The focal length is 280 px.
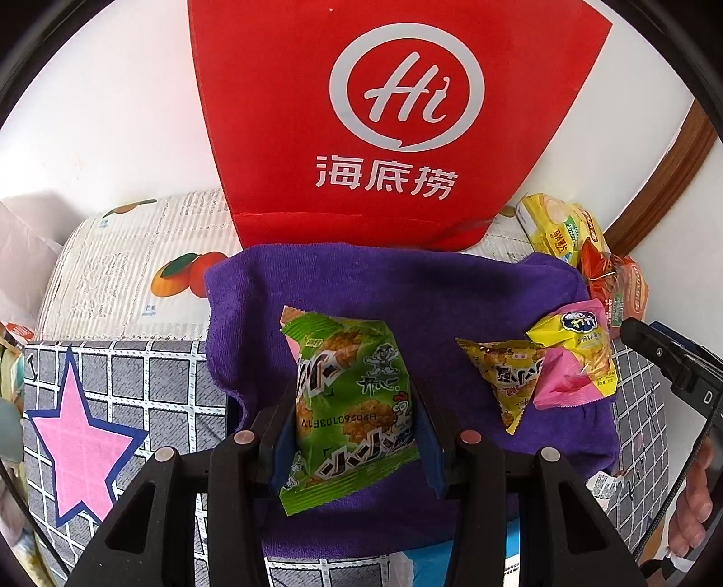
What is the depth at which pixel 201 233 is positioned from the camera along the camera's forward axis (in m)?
0.237

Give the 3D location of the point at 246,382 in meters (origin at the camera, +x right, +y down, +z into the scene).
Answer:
(-0.067, 0.041, 0.154)

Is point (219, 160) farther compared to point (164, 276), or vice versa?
point (164, 276)

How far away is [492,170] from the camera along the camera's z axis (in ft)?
0.524

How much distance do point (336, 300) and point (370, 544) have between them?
0.172 m

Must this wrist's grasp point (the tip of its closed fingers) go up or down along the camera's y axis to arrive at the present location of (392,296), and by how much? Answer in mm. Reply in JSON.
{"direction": "up", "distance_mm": 48}

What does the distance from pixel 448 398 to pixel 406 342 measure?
0.179 ft

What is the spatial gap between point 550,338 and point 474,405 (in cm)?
9.3

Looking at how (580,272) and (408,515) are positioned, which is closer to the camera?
(408,515)

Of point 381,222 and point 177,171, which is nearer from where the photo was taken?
point 381,222

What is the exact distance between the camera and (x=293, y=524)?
0.137 m

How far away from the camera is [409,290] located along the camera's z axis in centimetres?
21.9

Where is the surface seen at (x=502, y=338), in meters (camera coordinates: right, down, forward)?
(0.130, 0.022, 0.225)

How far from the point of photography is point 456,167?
159 mm

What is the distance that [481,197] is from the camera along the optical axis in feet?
0.607

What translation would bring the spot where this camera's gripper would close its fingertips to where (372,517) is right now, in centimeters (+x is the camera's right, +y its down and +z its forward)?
(1.1, 10.2, 2.0)

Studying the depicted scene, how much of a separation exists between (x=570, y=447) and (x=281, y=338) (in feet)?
0.927

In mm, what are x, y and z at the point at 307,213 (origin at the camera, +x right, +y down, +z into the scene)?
(-37, -75, 197)

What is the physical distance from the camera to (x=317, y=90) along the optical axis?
107 millimetres

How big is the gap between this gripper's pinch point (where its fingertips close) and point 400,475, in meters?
0.091

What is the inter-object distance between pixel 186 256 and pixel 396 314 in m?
0.200

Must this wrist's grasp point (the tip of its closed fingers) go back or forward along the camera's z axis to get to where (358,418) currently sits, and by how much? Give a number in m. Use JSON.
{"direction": "back", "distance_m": 0.040}

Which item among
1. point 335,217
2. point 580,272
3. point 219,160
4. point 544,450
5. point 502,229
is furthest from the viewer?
point 502,229

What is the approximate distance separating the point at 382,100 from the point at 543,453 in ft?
0.555

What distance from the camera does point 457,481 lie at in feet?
0.203

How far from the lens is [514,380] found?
0.551 feet

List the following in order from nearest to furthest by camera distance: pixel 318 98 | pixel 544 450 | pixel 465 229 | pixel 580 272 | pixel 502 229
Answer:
pixel 544 450 → pixel 318 98 → pixel 465 229 → pixel 580 272 → pixel 502 229
